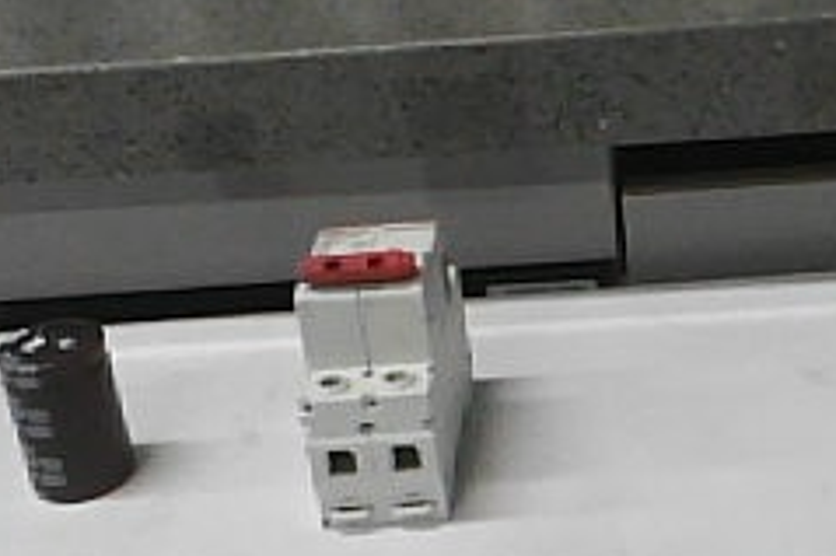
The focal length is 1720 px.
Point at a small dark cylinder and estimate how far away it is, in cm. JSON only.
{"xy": [54, 368], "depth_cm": 48.2}
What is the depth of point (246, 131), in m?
0.55
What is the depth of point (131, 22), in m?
0.59
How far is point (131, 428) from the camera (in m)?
0.54
